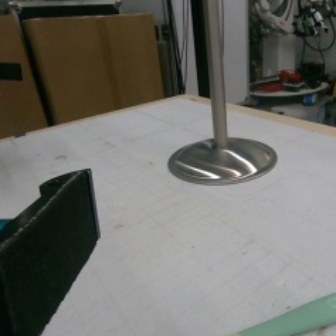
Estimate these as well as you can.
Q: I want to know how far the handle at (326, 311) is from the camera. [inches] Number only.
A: 7.2
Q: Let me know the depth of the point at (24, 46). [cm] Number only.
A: 188.9
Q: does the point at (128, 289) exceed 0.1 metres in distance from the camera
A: Yes.
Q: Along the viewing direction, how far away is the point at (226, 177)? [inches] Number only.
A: 14.2
